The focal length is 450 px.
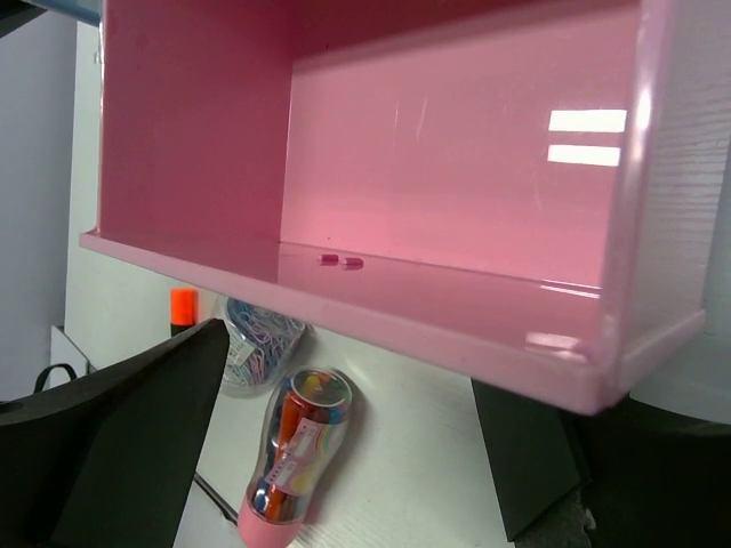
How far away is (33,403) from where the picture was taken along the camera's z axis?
3.09 inches

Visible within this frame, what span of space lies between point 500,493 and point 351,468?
178mm

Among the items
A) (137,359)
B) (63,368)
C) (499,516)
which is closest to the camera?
(137,359)

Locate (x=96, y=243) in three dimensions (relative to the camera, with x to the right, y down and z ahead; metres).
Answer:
(-0.080, -0.011, 0.131)

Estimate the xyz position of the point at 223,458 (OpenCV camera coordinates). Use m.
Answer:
(-0.123, 0.153, 0.384)

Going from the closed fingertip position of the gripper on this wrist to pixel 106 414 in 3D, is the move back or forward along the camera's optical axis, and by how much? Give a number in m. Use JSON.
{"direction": "back", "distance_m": 0.069}

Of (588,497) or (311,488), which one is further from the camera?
(311,488)

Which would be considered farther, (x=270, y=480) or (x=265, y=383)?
(x=265, y=383)

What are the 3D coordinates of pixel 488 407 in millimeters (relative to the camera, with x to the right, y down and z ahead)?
(35, 37, 129)

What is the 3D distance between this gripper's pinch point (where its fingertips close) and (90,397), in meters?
0.08

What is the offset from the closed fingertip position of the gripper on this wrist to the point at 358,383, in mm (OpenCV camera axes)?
(2, 46, 123)

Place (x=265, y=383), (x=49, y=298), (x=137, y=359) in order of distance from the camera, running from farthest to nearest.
(x=49, y=298), (x=265, y=383), (x=137, y=359)

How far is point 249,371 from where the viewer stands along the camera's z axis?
0.28m

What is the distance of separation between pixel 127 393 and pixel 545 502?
0.282ft

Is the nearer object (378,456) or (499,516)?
(499,516)

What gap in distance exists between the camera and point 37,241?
2.373 ft

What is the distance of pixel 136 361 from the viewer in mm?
104

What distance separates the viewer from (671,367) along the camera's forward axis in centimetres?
16.3

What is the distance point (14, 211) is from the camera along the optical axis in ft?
2.28

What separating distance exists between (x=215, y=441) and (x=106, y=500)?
0.34m

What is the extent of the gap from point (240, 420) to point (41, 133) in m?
0.63

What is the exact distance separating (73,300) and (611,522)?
0.81 m

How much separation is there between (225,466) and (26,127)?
642 millimetres

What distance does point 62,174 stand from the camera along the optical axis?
0.73 metres

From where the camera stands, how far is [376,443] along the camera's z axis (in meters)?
0.26

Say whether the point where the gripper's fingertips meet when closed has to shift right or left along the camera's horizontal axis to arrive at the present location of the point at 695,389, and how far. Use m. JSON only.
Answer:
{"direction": "right", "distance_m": 0.124}

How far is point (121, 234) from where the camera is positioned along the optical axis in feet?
0.48
